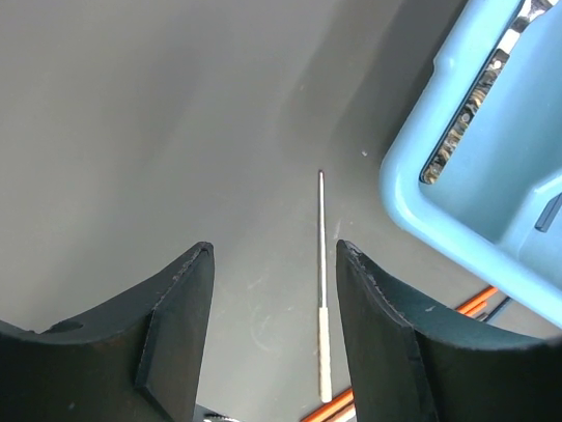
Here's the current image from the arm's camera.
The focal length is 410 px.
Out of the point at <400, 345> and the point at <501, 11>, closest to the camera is the point at <400, 345>.
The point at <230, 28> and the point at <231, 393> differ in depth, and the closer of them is the point at <230, 28>.
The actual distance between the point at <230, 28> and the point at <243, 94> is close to 43 millimeters.
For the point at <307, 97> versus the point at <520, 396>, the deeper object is the point at <307, 97>.
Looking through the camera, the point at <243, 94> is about 272 millimeters away.
